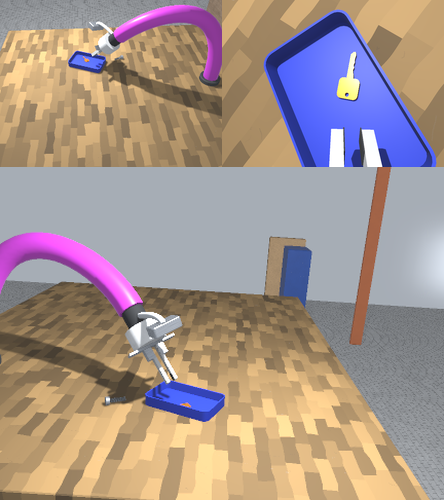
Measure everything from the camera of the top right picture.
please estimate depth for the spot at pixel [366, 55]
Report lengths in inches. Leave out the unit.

7.1

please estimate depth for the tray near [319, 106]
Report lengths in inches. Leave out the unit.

7.3

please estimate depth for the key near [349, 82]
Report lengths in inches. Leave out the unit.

7.0

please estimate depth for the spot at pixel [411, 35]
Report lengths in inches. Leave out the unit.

6.8

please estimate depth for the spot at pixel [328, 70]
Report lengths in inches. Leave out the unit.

7.5

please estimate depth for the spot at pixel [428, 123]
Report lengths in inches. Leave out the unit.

6.2

